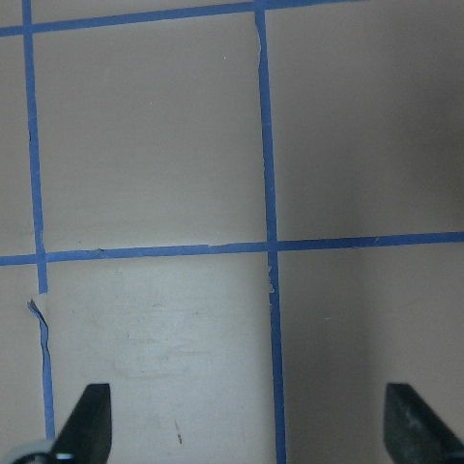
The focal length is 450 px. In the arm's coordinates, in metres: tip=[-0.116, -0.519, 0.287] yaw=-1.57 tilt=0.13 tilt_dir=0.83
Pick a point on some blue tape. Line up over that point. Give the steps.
Blue tape: pixel (46, 364)
Where the gripper would land: (251, 286)
Offset right in the picture ≈ -0.216 m
Offset up in the picture ≈ -0.084 m
Picture right, in the arm's axes = (cos(yaw), sin(yaw)) = (cos(-1.57), sin(-1.57)) = (0.001, -1.000)
Picture up, in the arm's axes = (-sin(yaw), cos(yaw)) = (1.000, 0.001)
Move = offset right × picture right + offset up × picture up = -0.216 × (0.001, -1.000) + (-0.084) × (1.000, 0.001) = (-0.084, 0.216) m
Target = tip + move = (-0.116, -0.519) + (-0.084, 0.216) = (-0.200, -0.303) m
Length of the move = √((-0.084)² + 0.216²) = 0.232 m
Lined up already (within 0.02 m)? 0.232 ≥ 0.02, so no
